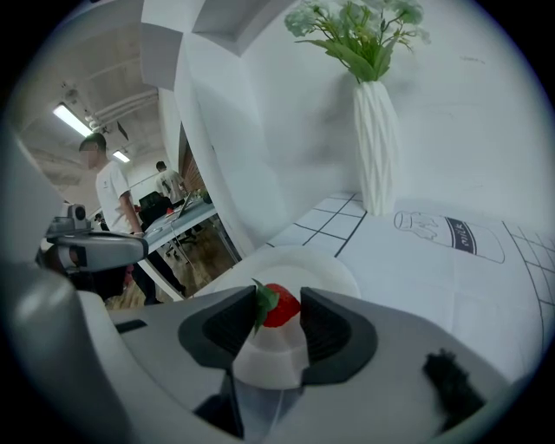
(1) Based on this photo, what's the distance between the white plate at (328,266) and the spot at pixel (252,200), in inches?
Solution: Approx. 14.9 in.
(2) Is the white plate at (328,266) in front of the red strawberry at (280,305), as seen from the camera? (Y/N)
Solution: N.
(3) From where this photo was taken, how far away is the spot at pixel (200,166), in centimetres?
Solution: Approx. 57.6 cm.
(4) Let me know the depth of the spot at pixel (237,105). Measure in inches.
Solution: Approx. 13.6 in.
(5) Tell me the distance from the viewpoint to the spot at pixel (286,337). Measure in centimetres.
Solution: Approx. 8.7 cm.
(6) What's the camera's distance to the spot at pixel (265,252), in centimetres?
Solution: Approx. 18.5 cm.
